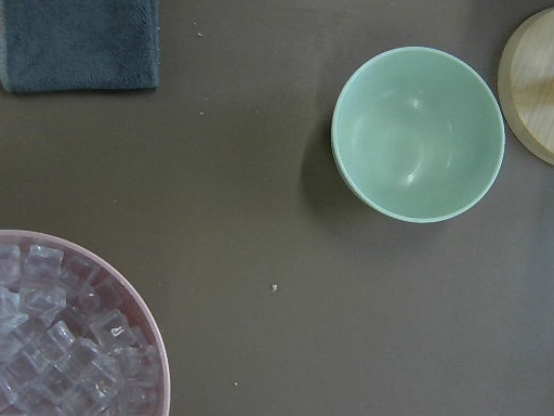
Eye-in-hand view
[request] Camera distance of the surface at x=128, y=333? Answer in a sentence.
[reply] In camera coordinates, the surface at x=128, y=333 has a depth of 33.5 centimeters.
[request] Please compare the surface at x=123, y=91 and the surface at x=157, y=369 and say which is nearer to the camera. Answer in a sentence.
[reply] Of the surface at x=123, y=91 and the surface at x=157, y=369, the shallower in depth is the surface at x=157, y=369.
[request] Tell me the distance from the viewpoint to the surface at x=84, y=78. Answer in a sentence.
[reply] Along the camera's viewing axis, the surface at x=84, y=78 is 39.3 centimeters out.
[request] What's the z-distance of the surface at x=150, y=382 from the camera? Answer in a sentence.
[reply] The range from the camera to the surface at x=150, y=382 is 31.7 centimeters.
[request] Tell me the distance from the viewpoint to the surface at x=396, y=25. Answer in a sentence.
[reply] The depth of the surface at x=396, y=25 is 44.5 centimeters.
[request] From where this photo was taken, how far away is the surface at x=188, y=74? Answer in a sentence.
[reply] The surface at x=188, y=74 has a depth from the camera of 41.6 centimeters.
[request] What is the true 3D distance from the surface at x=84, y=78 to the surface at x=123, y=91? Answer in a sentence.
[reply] distance from the surface at x=84, y=78 to the surface at x=123, y=91 is roughly 3.2 centimeters
